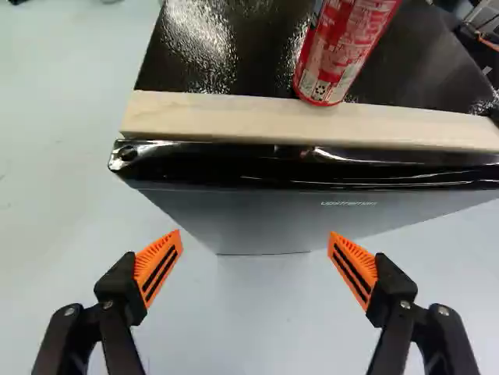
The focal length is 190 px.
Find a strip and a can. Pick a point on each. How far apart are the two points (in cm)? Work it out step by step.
Strip: at (234, 116), depth ≈ 19.0 cm
Can: at (344, 55), depth ≈ 14.7 cm
Gap in the image plane ≈ 9.8 cm
Depth gap = 19.0 − 14.7 = 4.3 cm
Total distance = √(gap in the image plane² + depth gap²) = √(9.8² + 4.3²) = 10.7 cm
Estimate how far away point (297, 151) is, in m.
0.184
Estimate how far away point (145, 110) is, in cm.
18.5
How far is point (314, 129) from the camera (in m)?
0.190
